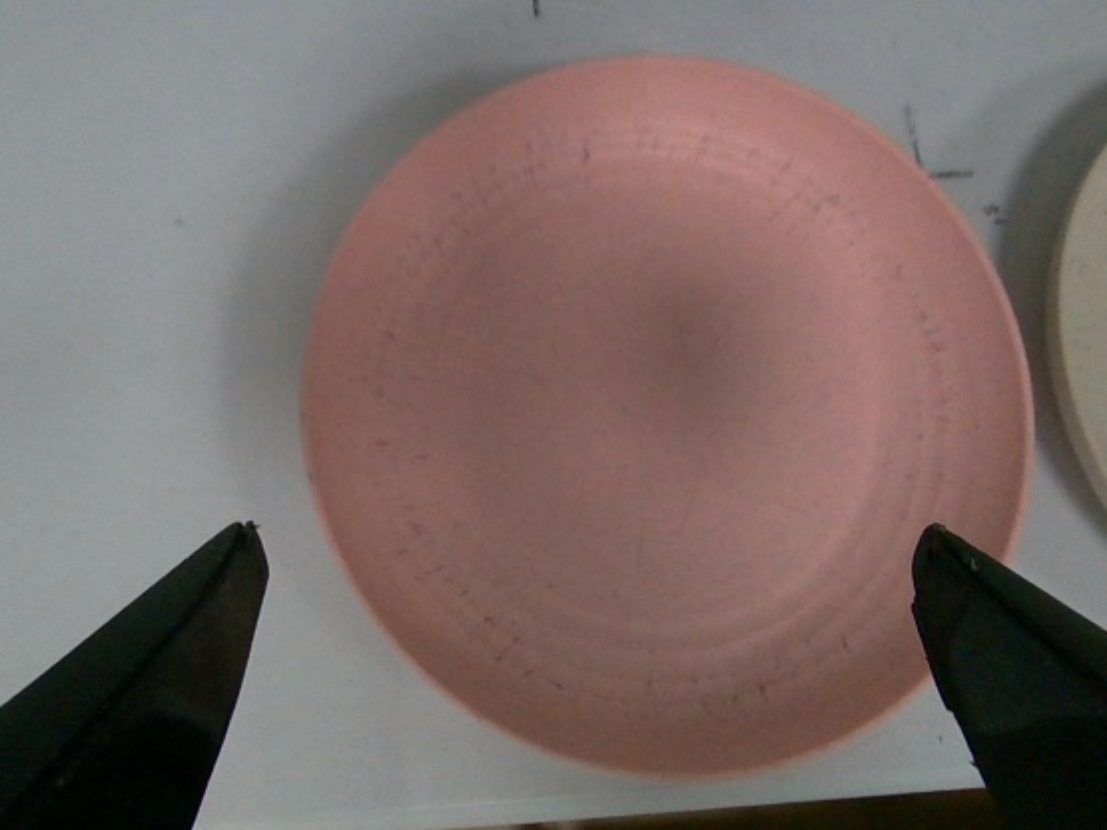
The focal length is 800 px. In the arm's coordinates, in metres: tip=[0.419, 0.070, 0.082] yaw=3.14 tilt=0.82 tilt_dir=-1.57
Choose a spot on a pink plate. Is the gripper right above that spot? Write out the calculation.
Pink plate: at (663, 356)
Where the gripper would land: (521, 576)
Gap right in the picture ≈ 0.048 m
Gap up in the picture ≈ 0.075 m
Picture right, in the arm's axes = (cos(yaw), sin(yaw)) = (cos(3.14), sin(3.14)) = (-1.000, 0.002)
Picture up, in the arm's axes = (-sin(yaw), cos(yaw)) = (-0.002, -1.000)
Move = gap right × picture right + gap up × picture up = 0.048 × (-1.000, 0.002) + 0.075 × (-0.002, -1.000) = (-0.048, -0.075) m
Goal = tip + move = (0.419, 0.070) + (-0.048, -0.075) = (0.371, -0.005) m
Length of the move = √((-0.048)² + (-0.075)²) = 0.089 m
Lined up (within 0.02 m)? 0.089 ≥ 0.02, so no
